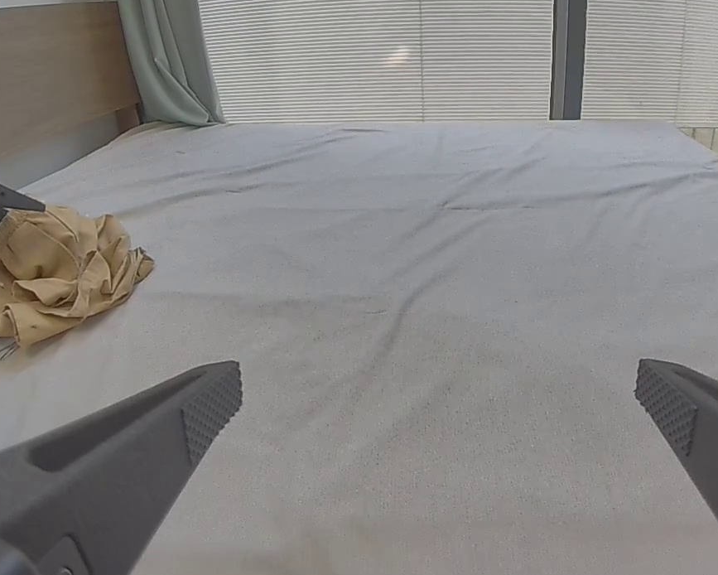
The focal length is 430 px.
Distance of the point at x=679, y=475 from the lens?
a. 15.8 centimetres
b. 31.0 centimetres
b
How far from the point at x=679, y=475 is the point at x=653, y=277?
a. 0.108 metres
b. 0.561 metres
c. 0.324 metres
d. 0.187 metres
c
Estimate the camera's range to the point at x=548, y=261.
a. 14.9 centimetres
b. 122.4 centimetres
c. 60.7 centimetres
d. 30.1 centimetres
c
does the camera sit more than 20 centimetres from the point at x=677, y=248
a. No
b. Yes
b
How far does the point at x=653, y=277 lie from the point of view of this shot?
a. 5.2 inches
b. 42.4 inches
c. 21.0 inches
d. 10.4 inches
c
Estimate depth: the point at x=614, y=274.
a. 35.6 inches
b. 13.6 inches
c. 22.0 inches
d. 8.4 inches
c
